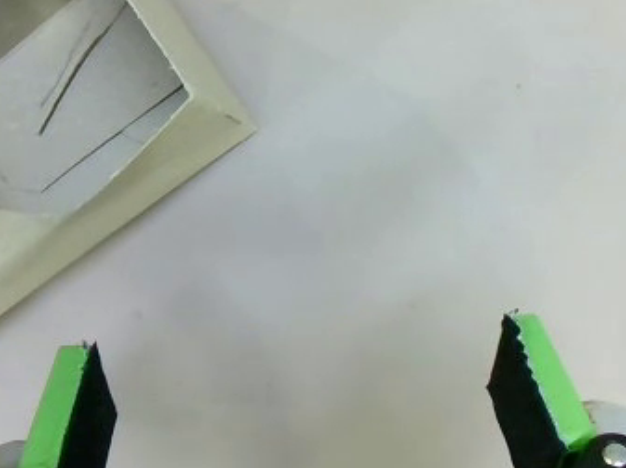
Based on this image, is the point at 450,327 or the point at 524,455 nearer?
the point at 524,455

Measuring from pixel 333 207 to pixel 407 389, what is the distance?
0.07 metres

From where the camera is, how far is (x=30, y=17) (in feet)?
0.76

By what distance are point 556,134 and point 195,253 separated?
139 mm

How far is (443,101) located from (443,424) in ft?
0.39

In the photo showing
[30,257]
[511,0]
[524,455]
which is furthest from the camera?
[511,0]

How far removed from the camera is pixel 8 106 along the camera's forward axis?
0.25m

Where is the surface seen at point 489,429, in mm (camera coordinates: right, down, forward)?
(66, 73, 238)

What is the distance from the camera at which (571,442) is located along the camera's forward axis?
3.93 inches

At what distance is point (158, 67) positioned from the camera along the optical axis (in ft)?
0.80

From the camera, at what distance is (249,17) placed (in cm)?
24.1

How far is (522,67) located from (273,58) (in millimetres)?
92

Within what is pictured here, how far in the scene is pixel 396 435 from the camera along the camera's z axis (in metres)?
0.24

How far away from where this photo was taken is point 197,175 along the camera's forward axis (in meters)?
0.24

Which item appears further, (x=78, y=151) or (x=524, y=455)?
(x=78, y=151)

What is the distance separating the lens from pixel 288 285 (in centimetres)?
24.2

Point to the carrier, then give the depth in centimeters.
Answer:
(23,173), 24.8 centimeters

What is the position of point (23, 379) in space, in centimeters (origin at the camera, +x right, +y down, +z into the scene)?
(-11.5, 6.0, 25.0)
